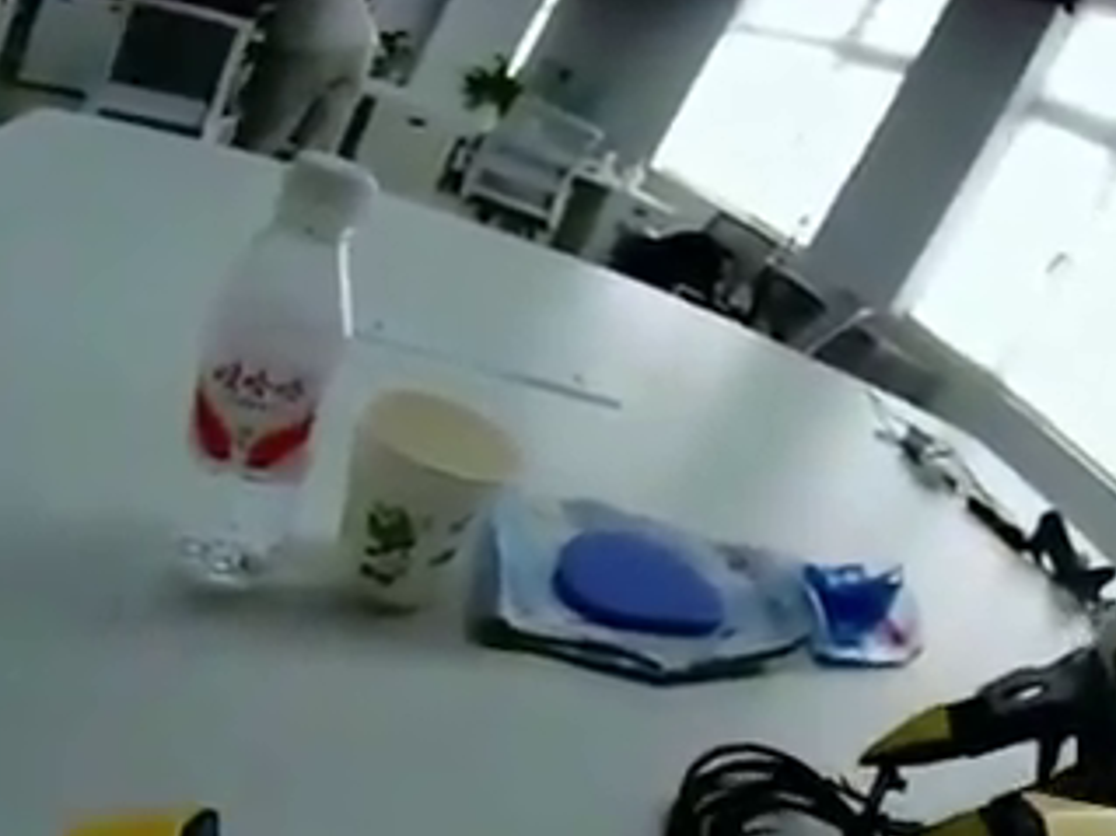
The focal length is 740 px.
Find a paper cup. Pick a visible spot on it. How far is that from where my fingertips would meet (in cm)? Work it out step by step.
Where the fingertips would meet: pixel (576, 788), depth ~ 12.4 cm
Paper cup: pixel (421, 494), depth ~ 29.1 cm
Forward = object depth - fingertip depth = 29.1 - 12.4 = 16.7 cm
Right of the fingertips ~ -6.5 cm
Down from the fingertips ~ -5.4 cm
Distance = sqrt(forward**2 + right**2 + down**2) = sqrt(16.7**2 + (-6.5)**2 + (-5.4)**2) = 18.7 cm
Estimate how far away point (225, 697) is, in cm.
24.0
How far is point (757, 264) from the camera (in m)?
2.81
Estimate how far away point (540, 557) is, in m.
0.40
